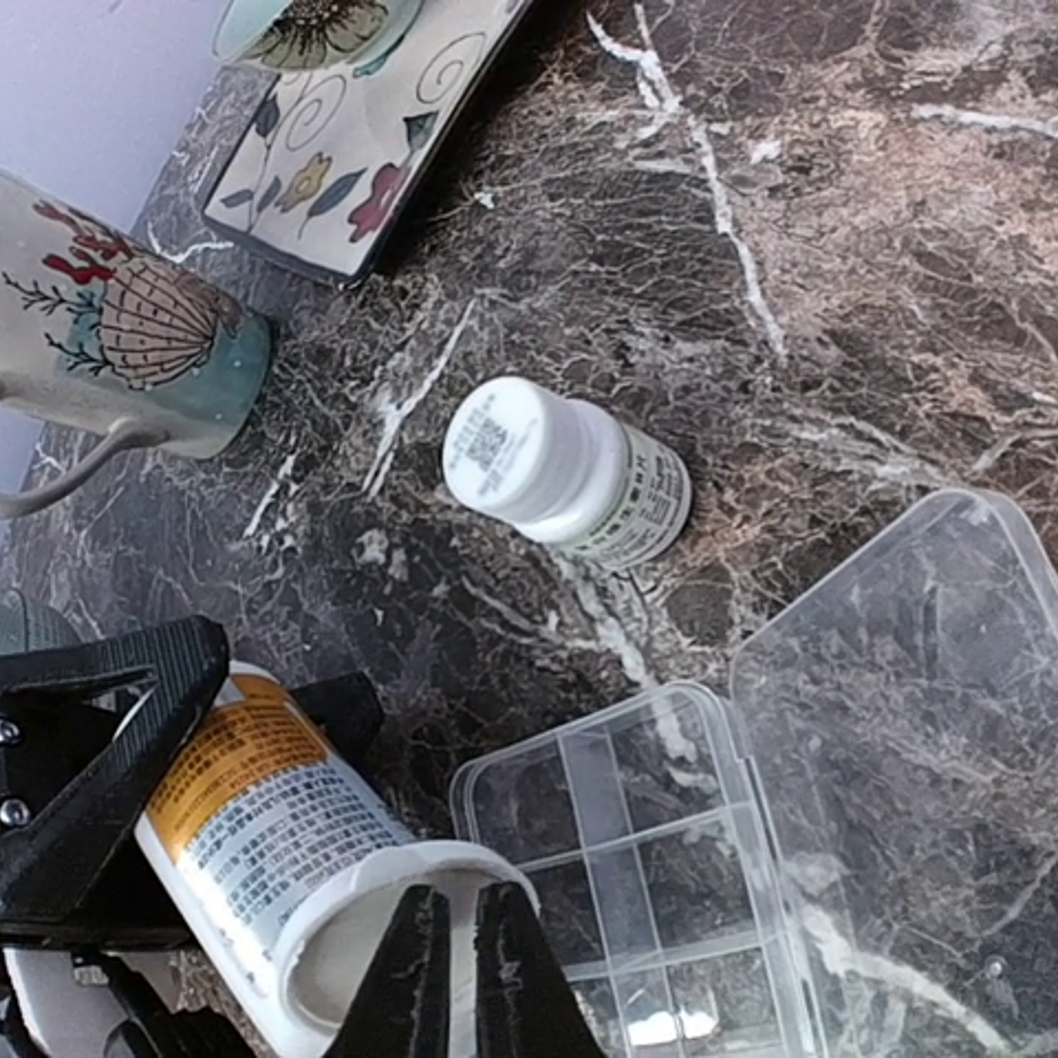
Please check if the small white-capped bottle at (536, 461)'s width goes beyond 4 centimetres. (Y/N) N
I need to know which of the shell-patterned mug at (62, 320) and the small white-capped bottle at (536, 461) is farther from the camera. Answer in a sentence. Of the shell-patterned mug at (62, 320) and the small white-capped bottle at (536, 461), the one sitting further away is the shell-patterned mug.
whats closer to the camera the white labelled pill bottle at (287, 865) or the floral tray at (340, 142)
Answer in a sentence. Comparing the white labelled pill bottle at (287, 865) with the floral tray at (340, 142), the nearer to the camera is the white labelled pill bottle.
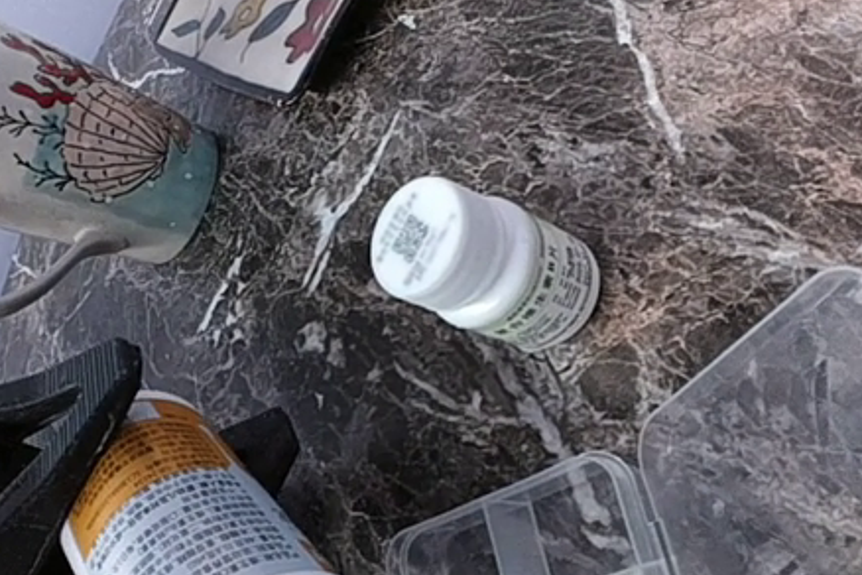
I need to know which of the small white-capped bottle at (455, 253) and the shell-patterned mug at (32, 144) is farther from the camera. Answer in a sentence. Of the small white-capped bottle at (455, 253) and the shell-patterned mug at (32, 144), the one sitting further away is the shell-patterned mug.
